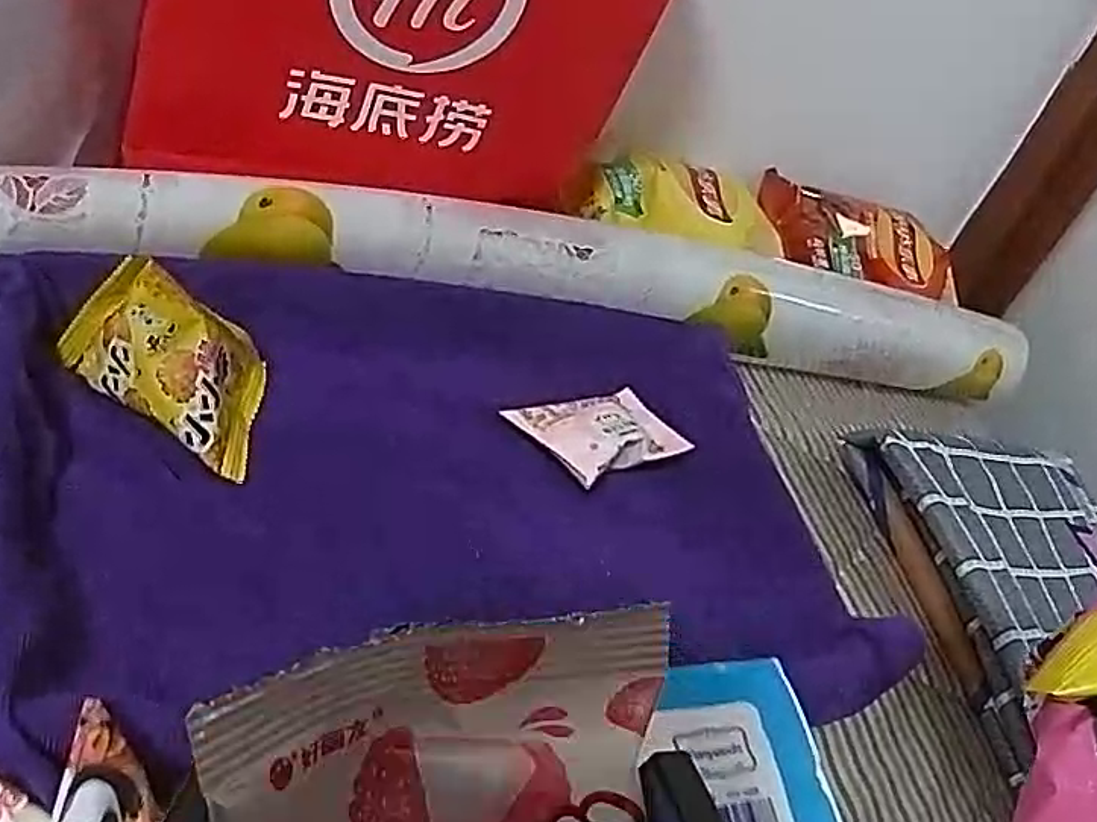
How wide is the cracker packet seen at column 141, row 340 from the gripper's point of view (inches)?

~1.8 in.

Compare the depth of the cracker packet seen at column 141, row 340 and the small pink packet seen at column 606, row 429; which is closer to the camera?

The cracker packet.

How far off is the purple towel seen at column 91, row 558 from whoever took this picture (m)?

~0.302 m.

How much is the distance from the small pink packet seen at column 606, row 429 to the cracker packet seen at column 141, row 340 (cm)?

~20.1 cm.

